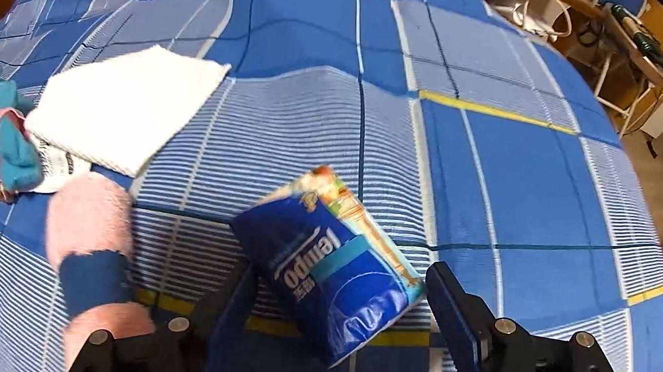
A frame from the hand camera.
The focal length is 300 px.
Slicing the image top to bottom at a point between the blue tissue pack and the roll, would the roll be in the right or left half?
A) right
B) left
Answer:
B
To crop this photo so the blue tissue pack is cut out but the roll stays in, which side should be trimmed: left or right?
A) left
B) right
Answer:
B
